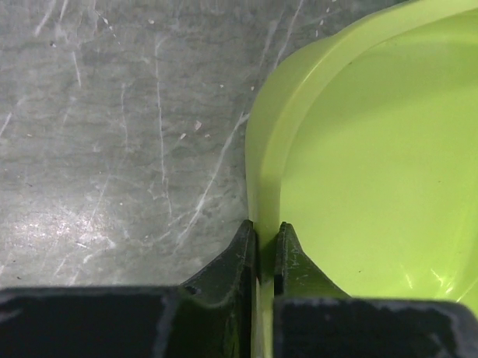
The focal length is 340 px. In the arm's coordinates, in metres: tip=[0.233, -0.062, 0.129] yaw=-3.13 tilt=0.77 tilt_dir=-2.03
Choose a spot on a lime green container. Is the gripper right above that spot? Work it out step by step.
Lime green container: pixel (431, 139)
Going straight down, the gripper lands at: (214, 179)
Gap right in the image ≈ 0.158 m
Gap up in the image ≈ 0.031 m
Image right, in the arm's axes = (cos(yaw), sin(yaw)) = (cos(-3.13), sin(-3.13)) = (-1.000, -0.012)
Image up, in the arm's axes = (-sin(yaw), cos(yaw)) = (0.012, -1.000)
Move = gap right × image right + gap up × image up = 0.158 × (-1.000, -0.012) + 0.031 × (0.012, -1.000) = (-0.158, -0.033) m
Target = tip + move = (0.233, -0.062) + (-0.158, -0.033) = (0.075, -0.095) m
Length of the move = √((-0.158)² + (-0.033)²) = 0.161 m
Lined up (within 0.02 m)? 0.161 ≥ 0.02, so no
